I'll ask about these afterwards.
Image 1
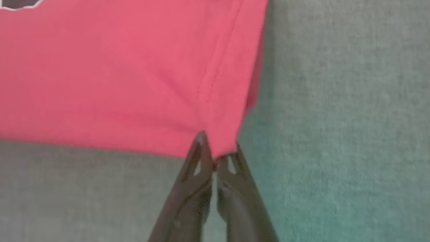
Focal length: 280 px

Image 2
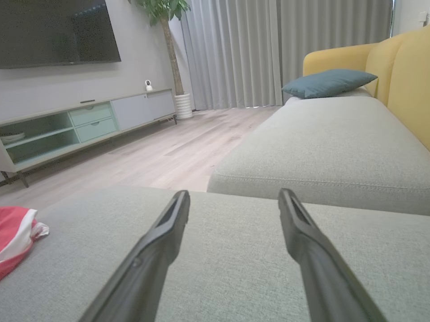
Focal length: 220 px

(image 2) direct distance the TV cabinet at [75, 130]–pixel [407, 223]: 240cm.
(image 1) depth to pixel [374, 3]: 15cm.
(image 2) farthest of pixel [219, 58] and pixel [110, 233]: Pixel [219, 58].
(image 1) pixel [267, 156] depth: 14cm.
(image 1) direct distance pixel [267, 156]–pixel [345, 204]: 4cm.
